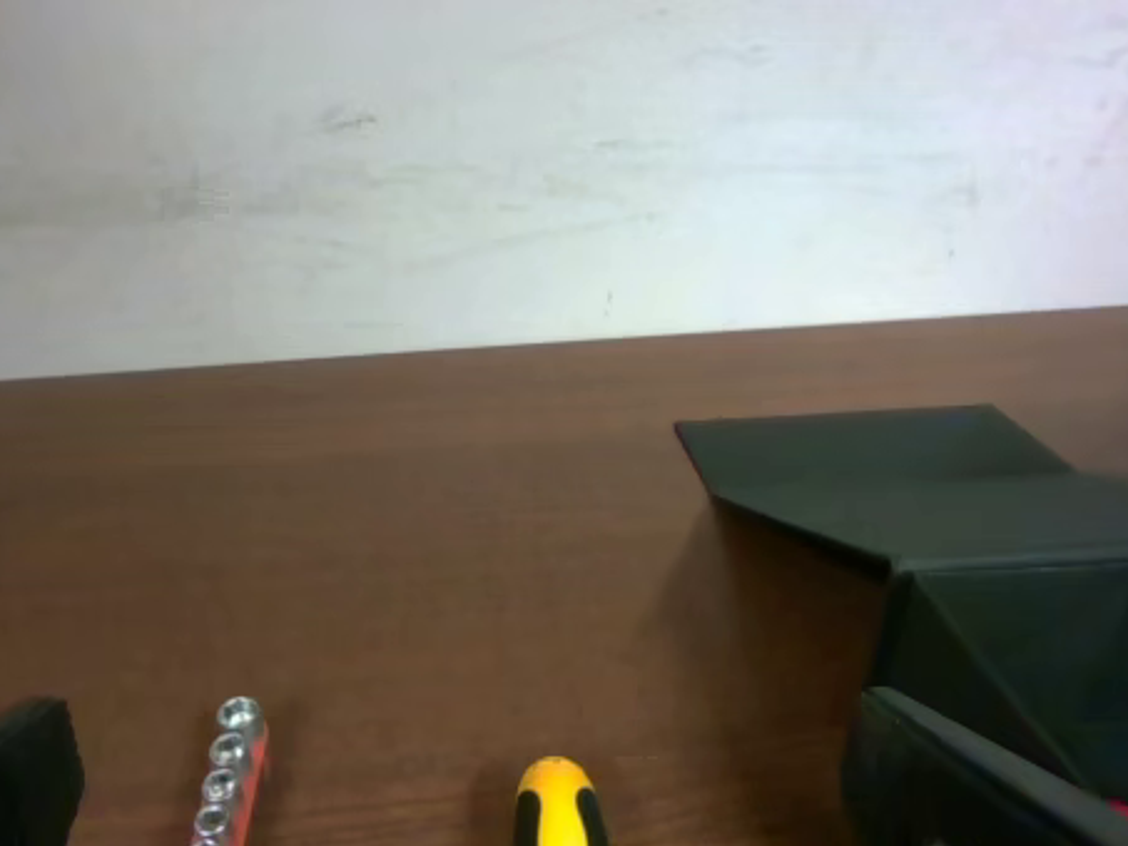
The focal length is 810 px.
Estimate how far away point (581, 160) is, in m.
0.553
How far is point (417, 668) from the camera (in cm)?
33.5
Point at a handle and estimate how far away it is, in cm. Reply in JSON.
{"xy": [559, 832], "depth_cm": 23.5}
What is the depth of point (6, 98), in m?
0.506
